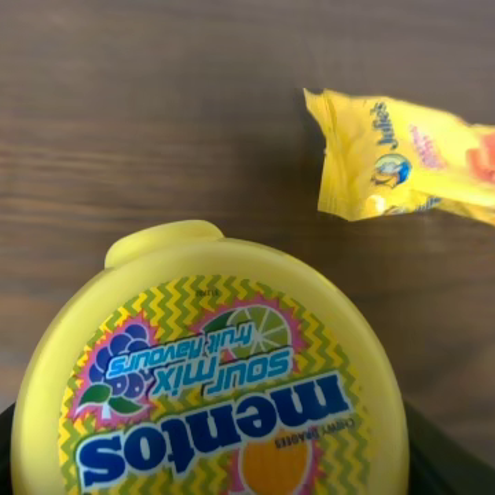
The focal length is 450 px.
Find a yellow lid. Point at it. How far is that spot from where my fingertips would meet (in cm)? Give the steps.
Where the fingertips would meet: pixel (199, 409), depth ~ 9.5 cm
Yellow lid: pixel (209, 385), depth ~ 6.7 cm
Forward = object depth - fingertip depth = 6.7 - 9.5 = -2.8 cm
Right of the fingertips ~ 0.2 cm
Down from the fingertips ~ -1.4 cm
Straight-line distance = sqrt(forward**2 + right**2 + down**2) = sqrt((-2.8)**2 + 0.2**2 + (-1.4)**2) = 3.1 cm
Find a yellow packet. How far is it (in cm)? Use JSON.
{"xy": [414, 160], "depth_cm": 16.2}
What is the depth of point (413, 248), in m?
0.193
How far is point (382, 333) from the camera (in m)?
0.178
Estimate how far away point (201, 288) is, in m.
0.073
